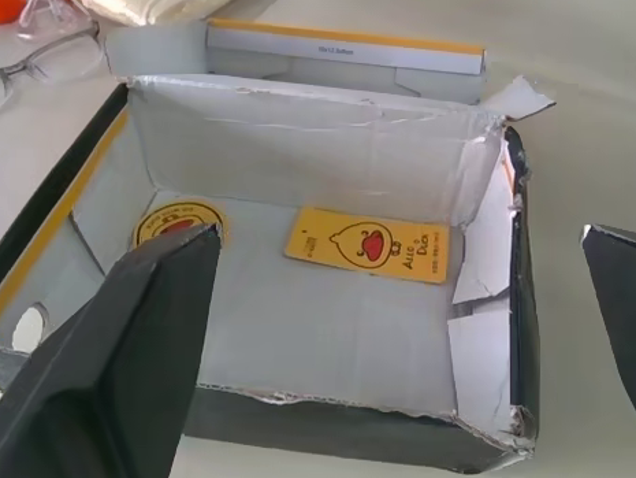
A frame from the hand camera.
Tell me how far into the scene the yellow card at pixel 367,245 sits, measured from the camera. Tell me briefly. 25.1 cm from the camera.
